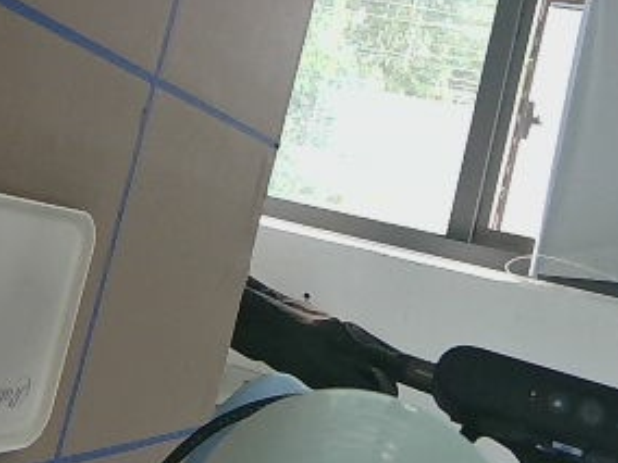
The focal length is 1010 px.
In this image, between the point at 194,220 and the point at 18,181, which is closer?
the point at 18,181

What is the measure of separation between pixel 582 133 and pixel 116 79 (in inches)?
68.39

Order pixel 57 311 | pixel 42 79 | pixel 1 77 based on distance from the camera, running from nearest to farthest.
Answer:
pixel 1 77, pixel 42 79, pixel 57 311

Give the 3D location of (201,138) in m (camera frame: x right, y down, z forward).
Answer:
(-0.126, -0.109, 1.173)

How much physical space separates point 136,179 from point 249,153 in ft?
0.95

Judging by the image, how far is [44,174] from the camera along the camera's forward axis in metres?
0.89

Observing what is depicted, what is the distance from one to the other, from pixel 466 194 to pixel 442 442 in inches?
98.35

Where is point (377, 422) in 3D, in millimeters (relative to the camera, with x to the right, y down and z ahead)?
(18, 49, 265)

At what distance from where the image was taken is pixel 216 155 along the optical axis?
1.22 metres

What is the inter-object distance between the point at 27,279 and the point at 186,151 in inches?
11.81

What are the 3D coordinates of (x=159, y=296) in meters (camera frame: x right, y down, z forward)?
(-0.171, 0.074, 1.166)

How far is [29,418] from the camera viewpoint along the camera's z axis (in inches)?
37.73

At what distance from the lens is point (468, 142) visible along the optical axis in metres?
2.74

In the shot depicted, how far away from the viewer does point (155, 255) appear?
3.724 feet

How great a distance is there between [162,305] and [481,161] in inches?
66.59

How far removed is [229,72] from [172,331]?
319mm

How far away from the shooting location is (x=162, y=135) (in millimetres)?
1079

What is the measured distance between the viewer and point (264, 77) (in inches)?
51.46

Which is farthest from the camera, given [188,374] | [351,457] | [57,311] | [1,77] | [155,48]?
[188,374]

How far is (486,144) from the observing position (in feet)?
8.94

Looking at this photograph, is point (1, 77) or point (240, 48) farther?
point (240, 48)

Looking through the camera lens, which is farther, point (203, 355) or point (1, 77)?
point (203, 355)

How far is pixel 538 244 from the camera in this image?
8.194 ft
